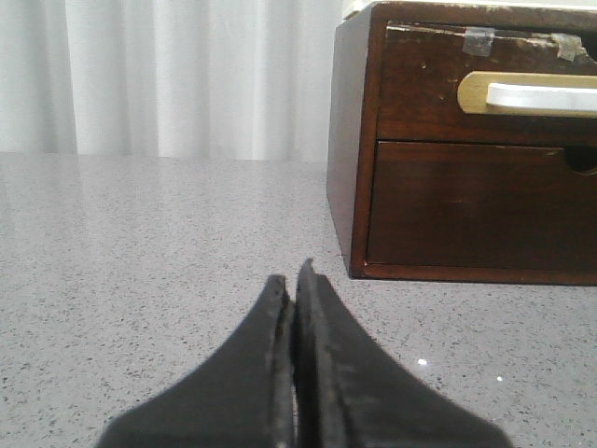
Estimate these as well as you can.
Input: Which sits closer to the camera, point (x=506, y=335) or point (x=560, y=291), in this frame?
Output: Point (x=506, y=335)
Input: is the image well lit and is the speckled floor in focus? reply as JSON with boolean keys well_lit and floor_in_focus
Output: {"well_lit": true, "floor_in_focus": true}
Input: Let me know the depth of point (x=436, y=197). Give it in metres.
Output: 0.354 m
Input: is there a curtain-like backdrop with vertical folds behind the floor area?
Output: Yes, there's a backdrop with vertical folds at the back.
Input: From the camera's point of view, is point (x=38, y=347) or point (x=81, y=266) farther away?
Output: Point (x=81, y=266)
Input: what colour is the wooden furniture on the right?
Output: It's dark reddish brown.
Input: Which object lies further away from the lens, the drawer at (x=485, y=84) or point (x=496, y=398)?
Output: The drawer at (x=485, y=84)
